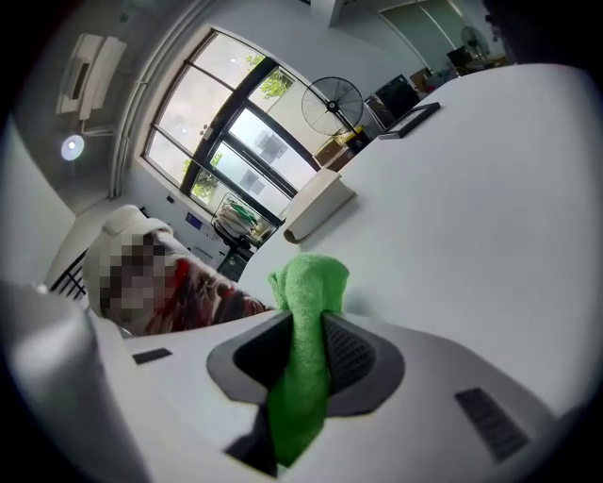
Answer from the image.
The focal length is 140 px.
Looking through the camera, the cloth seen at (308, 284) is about 0.4 feet away.
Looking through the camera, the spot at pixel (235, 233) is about 9.4 feet away.
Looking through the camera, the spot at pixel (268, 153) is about 8.5 feet away.
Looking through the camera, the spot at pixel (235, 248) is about 10.5 feet away.
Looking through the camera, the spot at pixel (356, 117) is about 4.8 feet away.
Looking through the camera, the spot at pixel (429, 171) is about 0.5 feet away.
